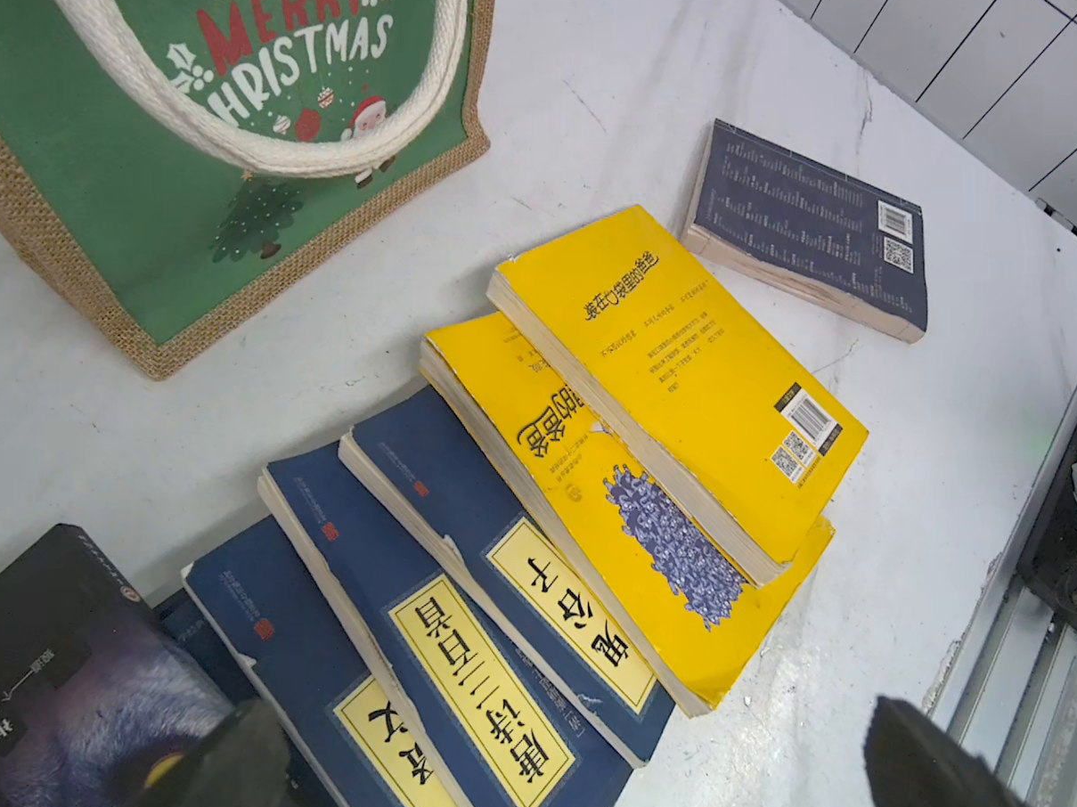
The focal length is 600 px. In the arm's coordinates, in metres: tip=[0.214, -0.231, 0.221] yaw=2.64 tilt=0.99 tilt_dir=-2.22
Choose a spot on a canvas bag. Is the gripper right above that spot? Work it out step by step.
Canvas bag: at (178, 45)
Where the gripper would land: (472, 735)
Error right in the image ≈ -0.125 m
Error up in the image ≈ 0.198 m
Image right, in the arm's axes = (cos(yaw), sin(yaw)) = (cos(2.64), sin(2.64)) = (-0.877, 0.481)
Image up, in the arm's axes = (-sin(yaw), cos(yaw)) = (-0.481, -0.877)
Move = error right × image right + error up × image up = -0.125 × (-0.877, 0.481) + 0.198 × (-0.481, -0.877) = (0.014, -0.234) m
Goal = tip + move = (0.214, -0.231) + (0.014, -0.234) = (0.228, -0.465) m
Length of the move = √(0.014² + (-0.234)²) = 0.234 m
Lined up (within 0.02 m)? 0.234 ≥ 0.02, so no
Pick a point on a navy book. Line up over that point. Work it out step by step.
Navy book: at (790, 220)
Where the gripper would land: (472, 735)
Error right in the image ≈ 0.214 m
Error up in the image ≈ 0.311 m
Image right, in the arm's axes = (cos(yaw), sin(yaw)) = (cos(2.64), sin(2.64)) = (-0.877, 0.481)
Image up, in the arm's axes = (-sin(yaw), cos(yaw)) = (-0.481, -0.877)
Move = error right × image right + error up × image up = 0.214 × (-0.877, 0.481) + 0.311 × (-0.481, -0.877) = (-0.337, -0.170) m
Goal = tip + move = (0.214, -0.231) + (-0.337, -0.170) = (-0.123, -0.401) m
Length of the move = √((-0.337)² + (-0.170)²) = 0.377 m
Lined up to begin with (within 0.02 m)? 0.377 ≥ 0.02, so no
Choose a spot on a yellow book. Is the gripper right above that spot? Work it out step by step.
Yellow book: at (742, 436)
Where the gripper would land: (472, 735)
Error right in the image ≈ 0.138 m
Error up in the image ≈ 0.134 m
Image right, in the arm's axes = (cos(yaw), sin(yaw)) = (cos(2.64), sin(2.64)) = (-0.877, 0.481)
Image up, in the arm's axes = (-sin(yaw), cos(yaw)) = (-0.481, -0.877)
Move = error right × image right + error up × image up = 0.138 × (-0.877, 0.481) + 0.134 × (-0.481, -0.877) = (-0.185, -0.051) m
Goal = tip + move = (0.214, -0.231) + (-0.185, -0.051) = (0.029, -0.282) m
Length of the move = √((-0.185)² + (-0.051)²) = 0.192 m
Lined up (within 0.02 m)? 0.192 ≥ 0.02, so no
